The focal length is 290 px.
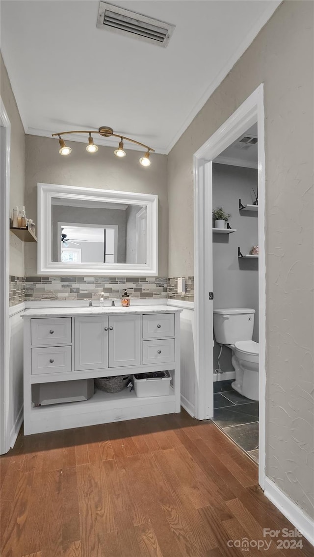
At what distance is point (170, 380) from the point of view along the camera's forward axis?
2469mm

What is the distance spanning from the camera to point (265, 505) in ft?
4.45

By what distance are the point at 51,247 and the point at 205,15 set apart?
6.43 feet

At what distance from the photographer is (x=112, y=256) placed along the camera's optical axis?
2.77 m

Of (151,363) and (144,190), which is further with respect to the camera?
(144,190)

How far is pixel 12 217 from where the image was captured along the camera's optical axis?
6.66 ft

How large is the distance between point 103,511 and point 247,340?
201cm

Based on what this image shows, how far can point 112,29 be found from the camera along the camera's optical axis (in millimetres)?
1572

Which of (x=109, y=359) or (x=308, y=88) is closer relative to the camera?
(x=308, y=88)

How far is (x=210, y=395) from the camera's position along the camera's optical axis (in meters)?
2.22

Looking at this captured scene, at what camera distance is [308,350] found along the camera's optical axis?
119 centimetres

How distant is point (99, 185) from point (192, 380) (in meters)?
1.94

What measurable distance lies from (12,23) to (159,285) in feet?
7.01

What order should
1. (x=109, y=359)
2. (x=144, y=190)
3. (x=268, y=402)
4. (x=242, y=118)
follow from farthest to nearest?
(x=144, y=190), (x=109, y=359), (x=242, y=118), (x=268, y=402)

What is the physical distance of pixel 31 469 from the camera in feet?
5.39

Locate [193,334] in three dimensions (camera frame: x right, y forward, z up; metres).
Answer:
(0.29, 2.30, -0.44)

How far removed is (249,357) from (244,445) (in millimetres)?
805

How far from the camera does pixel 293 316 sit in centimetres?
127

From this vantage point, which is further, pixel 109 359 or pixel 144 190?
pixel 144 190

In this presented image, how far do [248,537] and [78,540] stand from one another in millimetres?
700

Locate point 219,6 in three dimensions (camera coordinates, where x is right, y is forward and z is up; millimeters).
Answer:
(309, 1444, 1355)

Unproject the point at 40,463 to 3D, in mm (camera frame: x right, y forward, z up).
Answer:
(-679, 1696, -1083)

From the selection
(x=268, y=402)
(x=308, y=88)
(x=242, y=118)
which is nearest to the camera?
(x=308, y=88)
